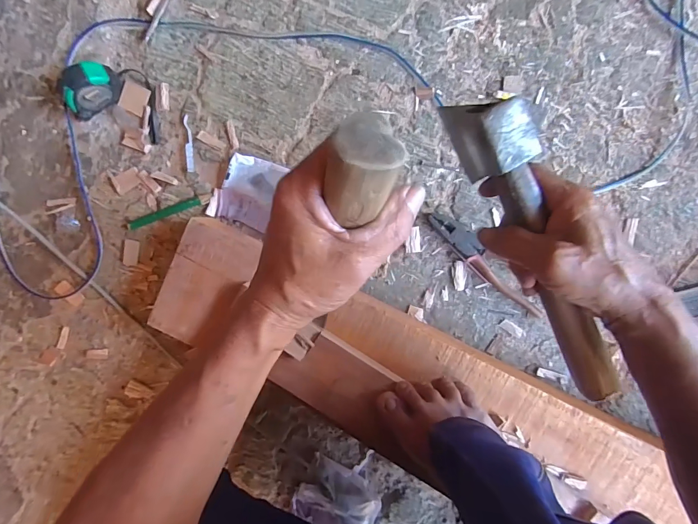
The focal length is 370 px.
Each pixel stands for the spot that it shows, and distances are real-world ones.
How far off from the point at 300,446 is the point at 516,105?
1.727 ft

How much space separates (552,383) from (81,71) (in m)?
0.74

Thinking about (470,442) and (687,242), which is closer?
(470,442)

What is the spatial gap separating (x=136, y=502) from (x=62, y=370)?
1.599 feet

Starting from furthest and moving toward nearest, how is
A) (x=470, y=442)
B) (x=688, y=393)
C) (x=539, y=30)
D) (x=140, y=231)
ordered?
(x=140, y=231), (x=539, y=30), (x=470, y=442), (x=688, y=393)

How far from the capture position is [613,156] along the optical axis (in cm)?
48.3

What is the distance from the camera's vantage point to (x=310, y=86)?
503 mm

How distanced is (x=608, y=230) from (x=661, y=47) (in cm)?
37.9

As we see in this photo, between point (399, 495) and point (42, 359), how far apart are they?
0.58m

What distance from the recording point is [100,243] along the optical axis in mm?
542

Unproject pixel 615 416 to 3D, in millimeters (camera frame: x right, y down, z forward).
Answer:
(363, 211, 511)

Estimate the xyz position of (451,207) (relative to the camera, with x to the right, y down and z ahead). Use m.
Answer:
(0.138, -0.074, 0.507)

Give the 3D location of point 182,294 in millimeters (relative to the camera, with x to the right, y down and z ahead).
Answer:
(-210, 41, 474)

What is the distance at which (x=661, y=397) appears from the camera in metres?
0.27

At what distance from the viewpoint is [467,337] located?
521mm

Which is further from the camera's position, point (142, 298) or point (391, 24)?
point (142, 298)

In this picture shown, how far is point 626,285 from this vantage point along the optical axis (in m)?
0.25

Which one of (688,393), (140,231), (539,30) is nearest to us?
(688,393)

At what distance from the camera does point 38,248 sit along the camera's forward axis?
1.821 feet

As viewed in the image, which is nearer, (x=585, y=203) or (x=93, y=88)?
(x=585, y=203)

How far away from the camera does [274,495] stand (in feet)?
1.90

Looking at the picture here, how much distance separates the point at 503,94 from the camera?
0.48 metres

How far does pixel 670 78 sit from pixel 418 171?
32.7cm
